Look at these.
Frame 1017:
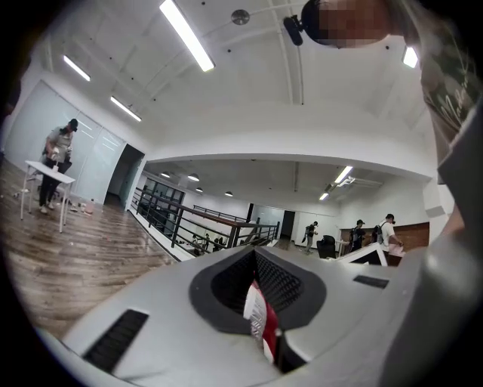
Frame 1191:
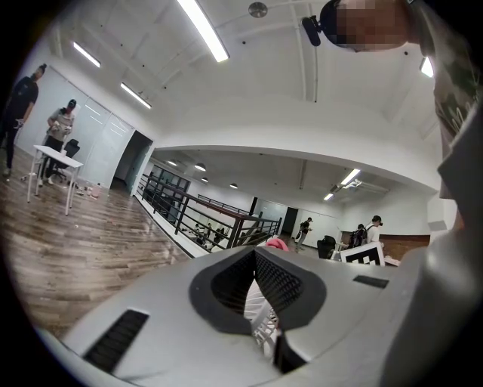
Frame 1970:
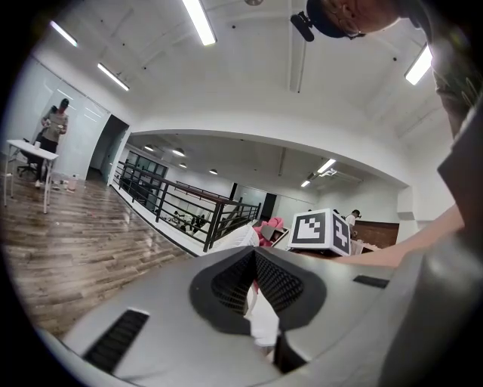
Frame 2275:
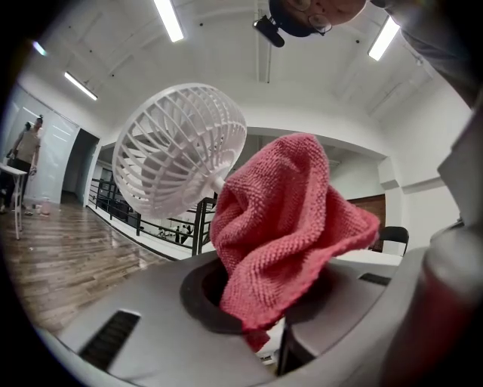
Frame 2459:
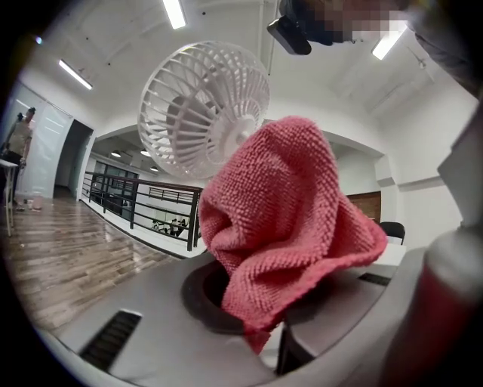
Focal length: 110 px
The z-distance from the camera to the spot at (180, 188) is 1.4 m.
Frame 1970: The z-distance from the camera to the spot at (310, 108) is 1.7 m.
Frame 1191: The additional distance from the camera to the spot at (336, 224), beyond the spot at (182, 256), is 3.3 m.
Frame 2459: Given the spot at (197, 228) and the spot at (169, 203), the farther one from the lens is the spot at (169, 203).
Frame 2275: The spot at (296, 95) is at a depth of 1.7 m.
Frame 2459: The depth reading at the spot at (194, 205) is 1.4 m.
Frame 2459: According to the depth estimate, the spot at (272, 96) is 1.6 m from the camera.
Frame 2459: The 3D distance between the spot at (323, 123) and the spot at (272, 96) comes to 1.0 m.
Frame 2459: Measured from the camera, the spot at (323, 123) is 1.5 m away.
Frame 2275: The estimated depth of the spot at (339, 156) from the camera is 3.4 m.
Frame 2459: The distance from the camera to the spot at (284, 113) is 1.6 m.
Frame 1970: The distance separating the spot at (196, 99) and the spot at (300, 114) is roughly 2.4 m.
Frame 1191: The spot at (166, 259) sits 1.2 m from the camera.
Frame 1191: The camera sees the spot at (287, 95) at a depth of 2.0 m.
